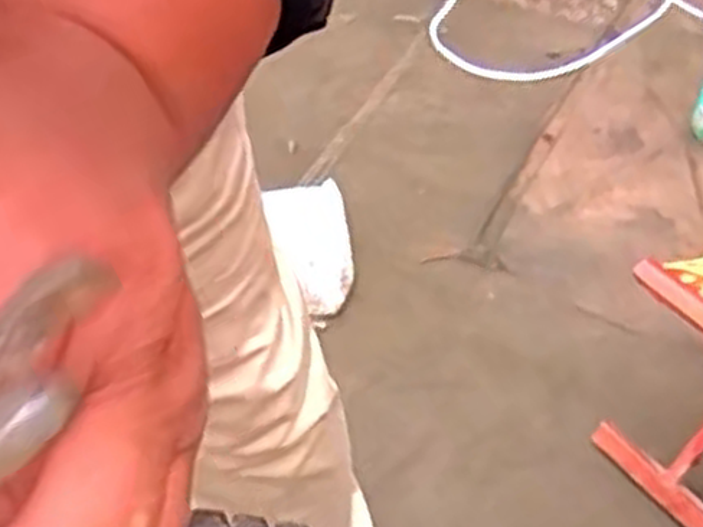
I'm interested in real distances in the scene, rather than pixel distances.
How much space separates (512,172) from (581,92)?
212 millimetres

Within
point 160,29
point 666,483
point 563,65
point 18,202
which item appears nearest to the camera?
point 18,202

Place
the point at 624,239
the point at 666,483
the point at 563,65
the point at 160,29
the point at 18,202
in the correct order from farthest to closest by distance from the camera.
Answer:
the point at 563,65 > the point at 624,239 > the point at 666,483 > the point at 160,29 > the point at 18,202

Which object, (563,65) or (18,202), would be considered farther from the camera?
(563,65)

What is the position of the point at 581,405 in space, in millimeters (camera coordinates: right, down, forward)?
(292, 180, 1271)

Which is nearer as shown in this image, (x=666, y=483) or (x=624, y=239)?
(x=666, y=483)

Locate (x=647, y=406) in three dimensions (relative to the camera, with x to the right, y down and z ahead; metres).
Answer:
(0.374, 0.181, 1.254)

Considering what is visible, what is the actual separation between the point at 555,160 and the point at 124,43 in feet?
4.72

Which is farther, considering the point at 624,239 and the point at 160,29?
the point at 624,239

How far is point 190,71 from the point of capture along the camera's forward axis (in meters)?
0.25

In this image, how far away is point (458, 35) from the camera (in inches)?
73.64

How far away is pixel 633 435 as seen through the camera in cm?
122.1

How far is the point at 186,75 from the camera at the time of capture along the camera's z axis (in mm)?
247

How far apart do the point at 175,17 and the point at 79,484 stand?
0.388ft

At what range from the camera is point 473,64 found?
1.81 m

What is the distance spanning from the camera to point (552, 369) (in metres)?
1.32

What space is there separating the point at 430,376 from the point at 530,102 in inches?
24.59

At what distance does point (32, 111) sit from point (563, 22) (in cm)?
184.0

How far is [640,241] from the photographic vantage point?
4.806 feet

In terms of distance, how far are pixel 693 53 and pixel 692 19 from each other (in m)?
0.08

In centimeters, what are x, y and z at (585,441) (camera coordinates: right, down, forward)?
(28.6, 21.7, 122.0)

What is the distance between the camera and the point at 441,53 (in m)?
1.82

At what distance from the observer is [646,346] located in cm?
132.4
